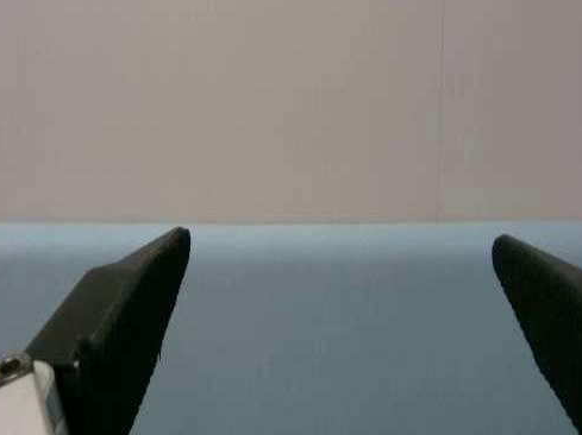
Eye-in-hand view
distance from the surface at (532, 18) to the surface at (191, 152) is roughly 63.4 cm
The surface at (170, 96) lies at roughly 74.6 cm from the camera.
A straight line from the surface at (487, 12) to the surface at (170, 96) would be 57.6 cm long.
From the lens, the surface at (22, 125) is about 79.2 cm away.
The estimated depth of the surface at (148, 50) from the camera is 73.9 cm.
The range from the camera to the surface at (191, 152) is 75.7 cm.
